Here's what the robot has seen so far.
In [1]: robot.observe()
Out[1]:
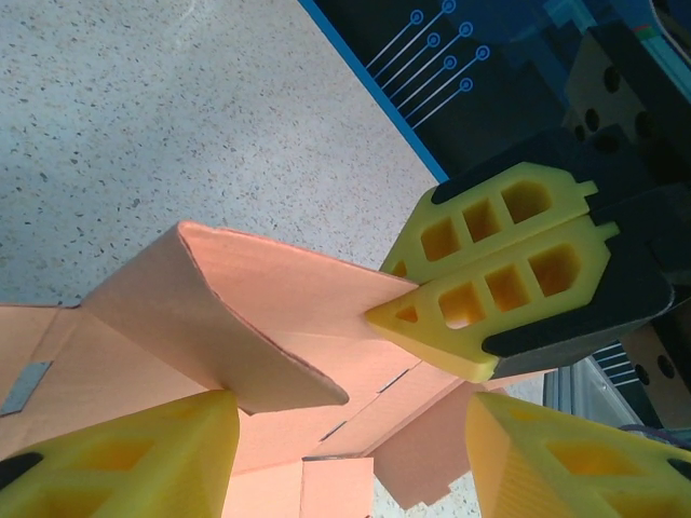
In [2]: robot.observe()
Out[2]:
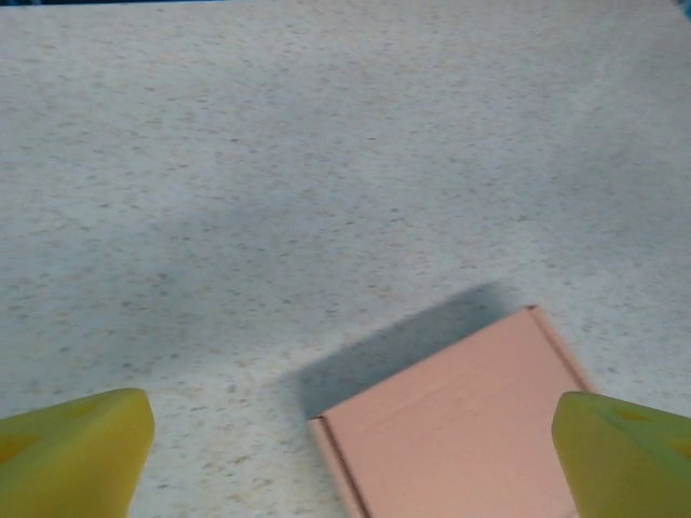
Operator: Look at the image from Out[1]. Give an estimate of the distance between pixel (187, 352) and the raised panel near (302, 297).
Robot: 28 mm
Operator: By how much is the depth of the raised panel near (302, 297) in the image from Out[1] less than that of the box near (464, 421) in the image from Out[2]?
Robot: 122 mm
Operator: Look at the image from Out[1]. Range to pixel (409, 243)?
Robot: 118 mm
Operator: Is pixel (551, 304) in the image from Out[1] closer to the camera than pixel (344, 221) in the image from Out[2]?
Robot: yep
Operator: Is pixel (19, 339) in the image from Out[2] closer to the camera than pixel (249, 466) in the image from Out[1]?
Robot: nope
